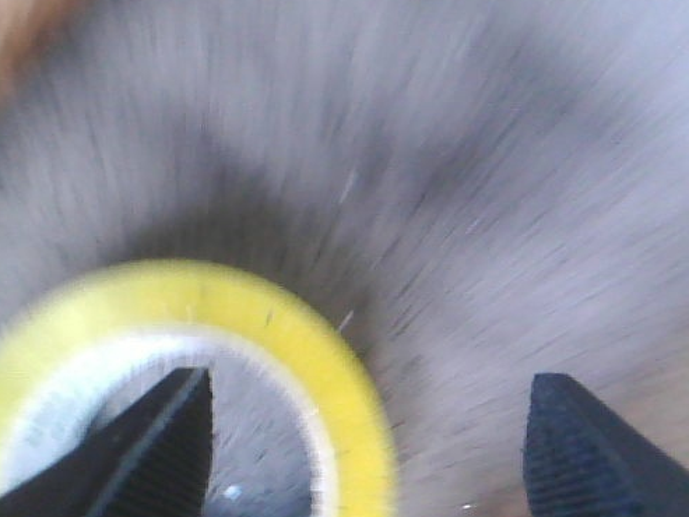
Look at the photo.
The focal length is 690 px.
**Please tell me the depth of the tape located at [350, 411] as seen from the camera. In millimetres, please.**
185 millimeters.

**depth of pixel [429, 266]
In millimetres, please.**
232 millimeters.

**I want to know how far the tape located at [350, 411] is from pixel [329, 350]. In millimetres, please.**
17 millimeters.

